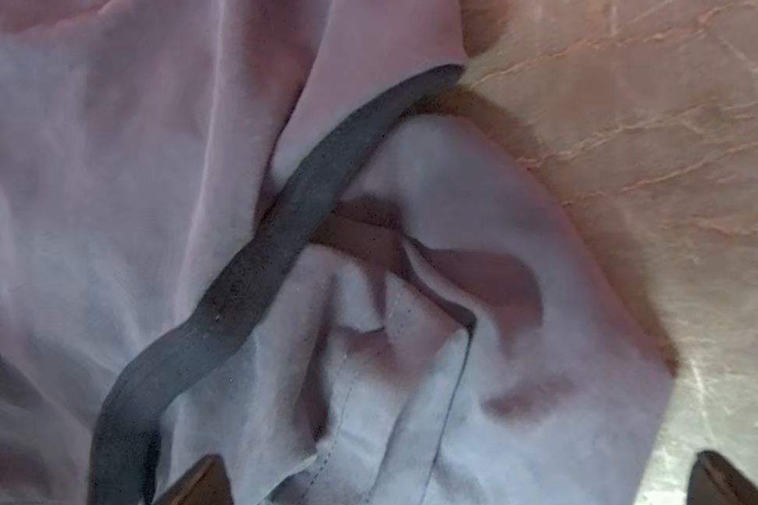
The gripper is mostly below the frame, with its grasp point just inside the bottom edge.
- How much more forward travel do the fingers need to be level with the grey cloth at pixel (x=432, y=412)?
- 0.052 m
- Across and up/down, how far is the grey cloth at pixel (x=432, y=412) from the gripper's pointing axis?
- Left 0.007 m, down 0.038 m
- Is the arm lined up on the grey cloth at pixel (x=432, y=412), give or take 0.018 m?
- Nope
